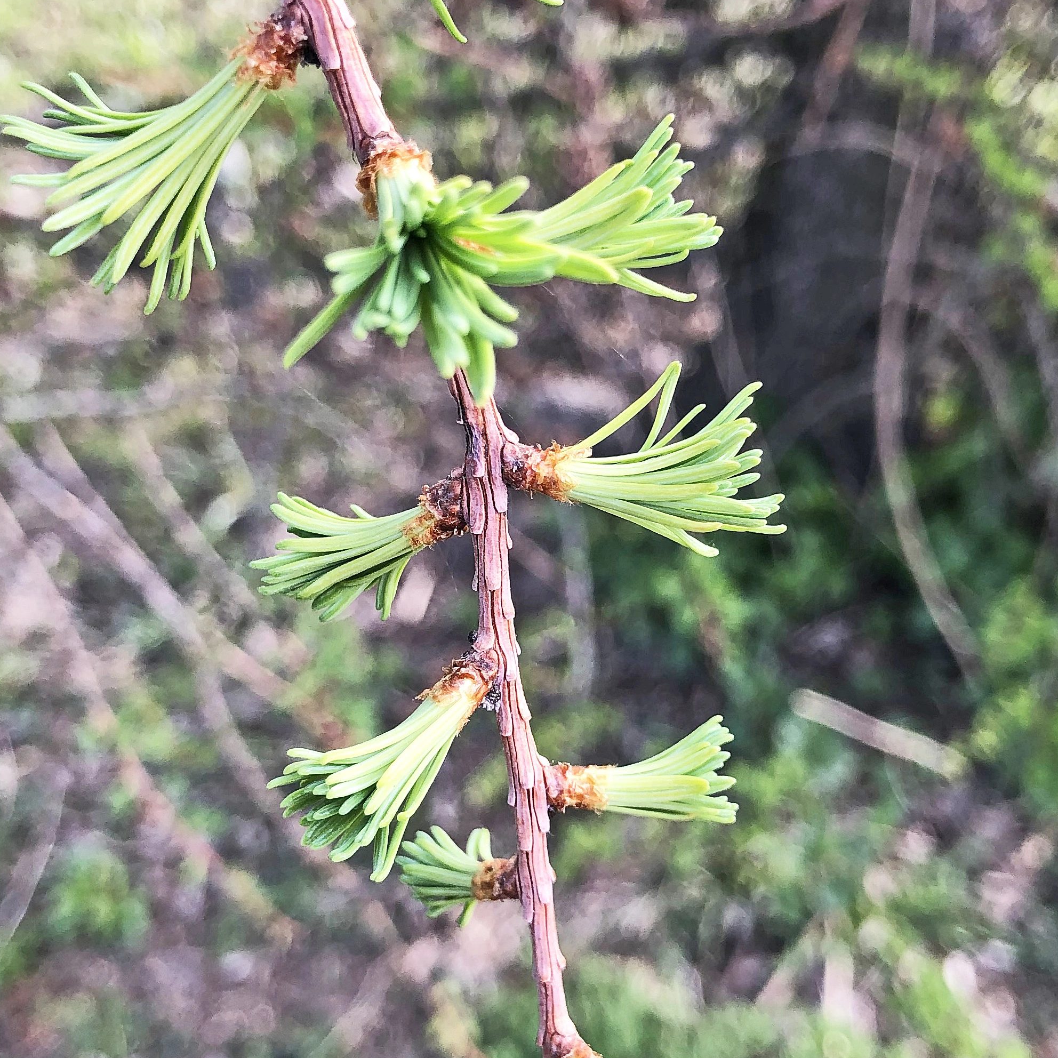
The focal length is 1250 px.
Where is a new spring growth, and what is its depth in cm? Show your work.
Location: (504, 253)
Edges: (289, 347), (684, 202)
Size in pixels = √((684 - 289)² + (347 - 202)²) = 421 px
Physical size ≈ 3.6 cm
Depth = focal length × physical size / size in pixels = 1250 × 3.6 / 421 = 10.7 cm
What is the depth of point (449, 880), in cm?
15.7
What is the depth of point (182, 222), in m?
0.134
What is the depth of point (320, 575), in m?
0.141
